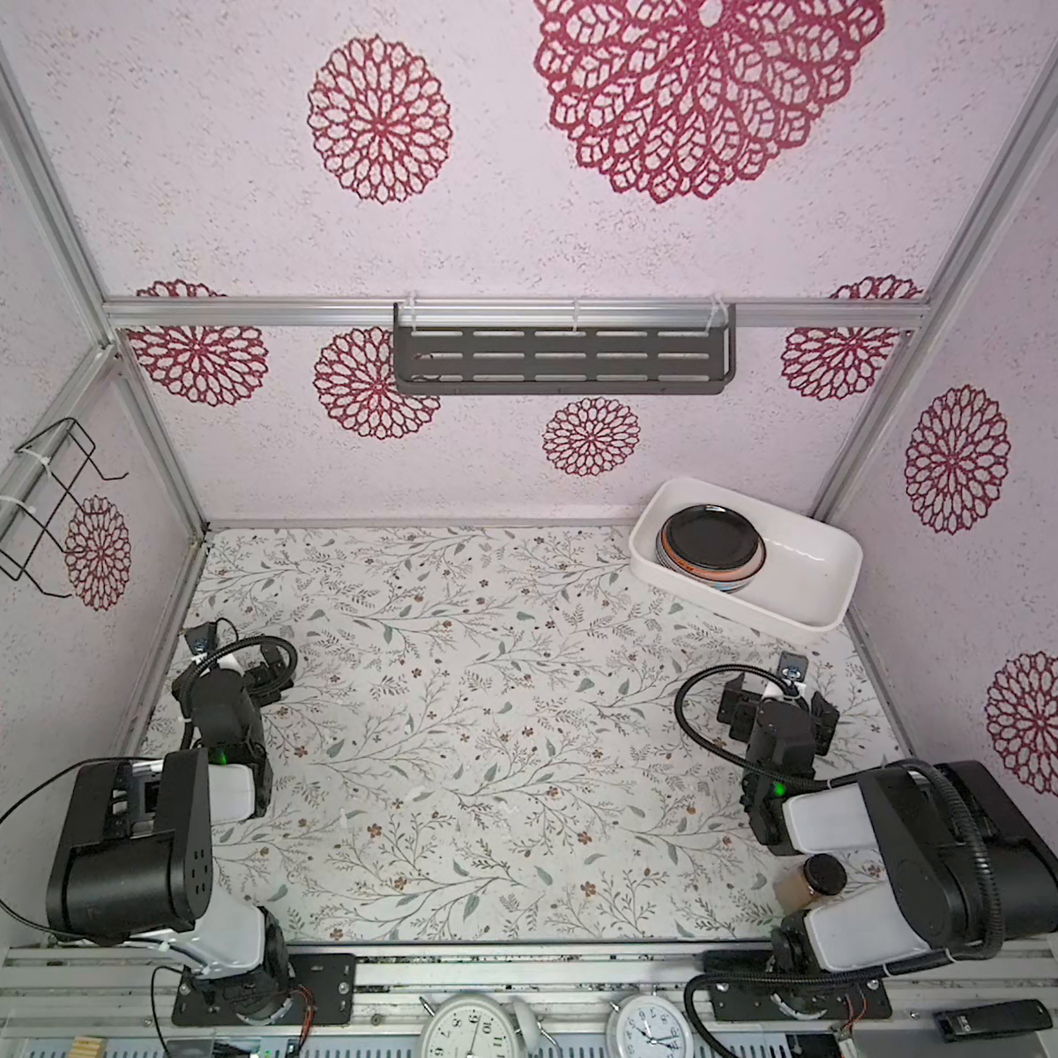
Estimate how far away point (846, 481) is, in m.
1.184
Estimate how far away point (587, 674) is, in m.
1.041
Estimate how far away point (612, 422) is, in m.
1.139
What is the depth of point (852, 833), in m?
0.589
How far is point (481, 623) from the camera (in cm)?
109.8
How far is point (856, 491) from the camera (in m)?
1.187
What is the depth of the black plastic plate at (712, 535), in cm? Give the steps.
True size: about 15.8 cm
Opposite edges: (666, 525), (759, 545)
Size in pixels = sqrt((759 - 666)^2 + (545 - 525)^2) = 95 px
Focal length: about 660 px
Depth = focal length * true size / size in pixels = 660 * 15.8 / 95 = 109.8 cm
